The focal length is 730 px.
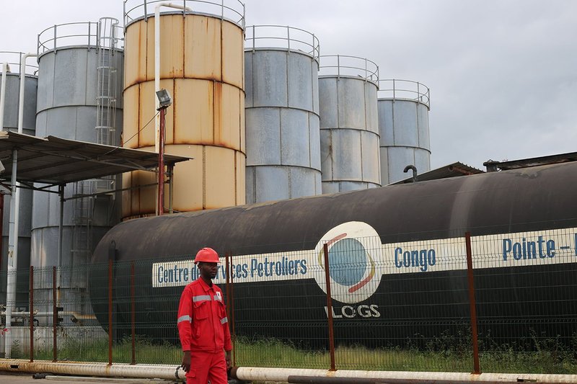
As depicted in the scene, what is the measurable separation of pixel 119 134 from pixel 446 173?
649 inches

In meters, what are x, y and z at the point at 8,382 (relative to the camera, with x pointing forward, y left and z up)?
(13.81, 5.32, -3.61)

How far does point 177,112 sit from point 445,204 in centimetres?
1591

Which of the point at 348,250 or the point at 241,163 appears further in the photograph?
the point at 241,163

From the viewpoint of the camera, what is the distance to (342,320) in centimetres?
1306

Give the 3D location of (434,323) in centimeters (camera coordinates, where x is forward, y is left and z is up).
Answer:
(1187, -238, -214)

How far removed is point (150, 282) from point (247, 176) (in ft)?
46.3

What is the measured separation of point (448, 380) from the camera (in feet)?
32.4

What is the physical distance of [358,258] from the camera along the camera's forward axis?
12.9 meters

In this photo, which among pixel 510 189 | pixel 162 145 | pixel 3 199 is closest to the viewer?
pixel 510 189

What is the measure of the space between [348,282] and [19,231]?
76.5ft

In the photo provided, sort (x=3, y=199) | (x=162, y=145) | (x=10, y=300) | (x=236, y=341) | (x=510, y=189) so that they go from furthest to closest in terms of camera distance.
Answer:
(x=3, y=199) > (x=162, y=145) > (x=10, y=300) > (x=236, y=341) > (x=510, y=189)

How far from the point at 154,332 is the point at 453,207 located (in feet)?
23.1

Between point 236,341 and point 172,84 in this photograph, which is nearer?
point 236,341

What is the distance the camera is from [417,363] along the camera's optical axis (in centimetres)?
1126

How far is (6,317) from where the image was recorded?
17.8m

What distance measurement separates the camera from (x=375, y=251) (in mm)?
12703

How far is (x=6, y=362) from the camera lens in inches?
607

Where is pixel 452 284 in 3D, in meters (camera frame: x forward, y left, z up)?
(11.71, -2.64, -1.50)

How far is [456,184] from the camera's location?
1264 cm

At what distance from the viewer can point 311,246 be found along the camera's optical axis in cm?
1375

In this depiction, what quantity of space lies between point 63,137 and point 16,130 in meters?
4.25

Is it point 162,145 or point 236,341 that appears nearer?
point 236,341
